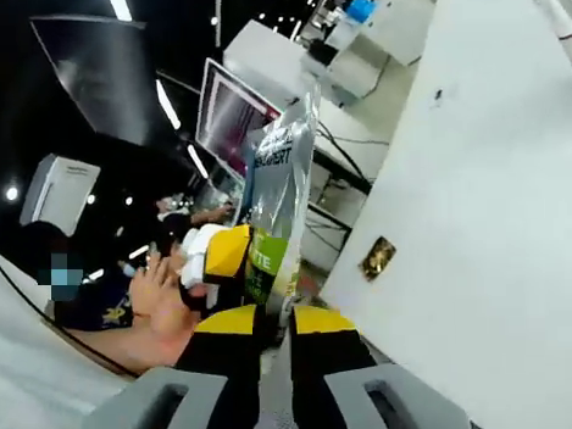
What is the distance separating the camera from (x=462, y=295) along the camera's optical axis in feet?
0.659

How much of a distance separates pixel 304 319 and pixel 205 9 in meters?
4.147

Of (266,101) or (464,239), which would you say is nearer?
(464,239)

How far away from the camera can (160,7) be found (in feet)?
6.565

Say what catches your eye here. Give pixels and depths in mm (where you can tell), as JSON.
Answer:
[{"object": "seated person", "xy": [89, 302]}, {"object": "monitor", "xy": [229, 123], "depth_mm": 606}]

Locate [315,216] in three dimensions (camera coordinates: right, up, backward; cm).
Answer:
(20.8, -1.4, -183.1)

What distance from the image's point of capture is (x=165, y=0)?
6.440 ft

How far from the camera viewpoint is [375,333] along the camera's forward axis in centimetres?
28.7

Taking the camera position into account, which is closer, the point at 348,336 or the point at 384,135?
the point at 348,336

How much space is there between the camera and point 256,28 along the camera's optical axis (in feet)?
12.814

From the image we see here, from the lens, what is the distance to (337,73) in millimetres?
3285

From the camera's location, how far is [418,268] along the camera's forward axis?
0.279 metres

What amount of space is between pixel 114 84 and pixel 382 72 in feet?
12.420

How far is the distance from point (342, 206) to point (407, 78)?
167.3 cm

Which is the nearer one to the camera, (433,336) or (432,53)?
(433,336)

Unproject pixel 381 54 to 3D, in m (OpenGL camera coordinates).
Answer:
(1.470, 2.371, -3.145)

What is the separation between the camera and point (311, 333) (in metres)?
0.084

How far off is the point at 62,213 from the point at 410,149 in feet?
9.686
